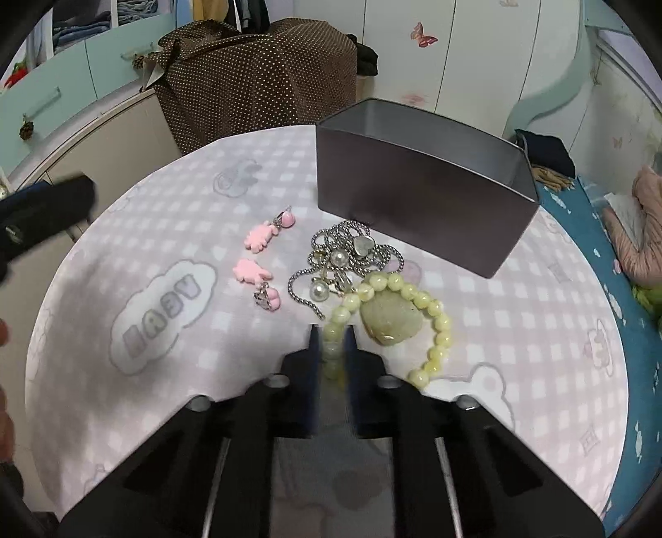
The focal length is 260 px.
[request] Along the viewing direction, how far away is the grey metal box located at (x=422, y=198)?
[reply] About 13.9 centimetres.
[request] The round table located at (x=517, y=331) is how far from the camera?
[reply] About 12.8 centimetres.
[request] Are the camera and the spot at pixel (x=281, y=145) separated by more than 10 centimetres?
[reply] Yes.
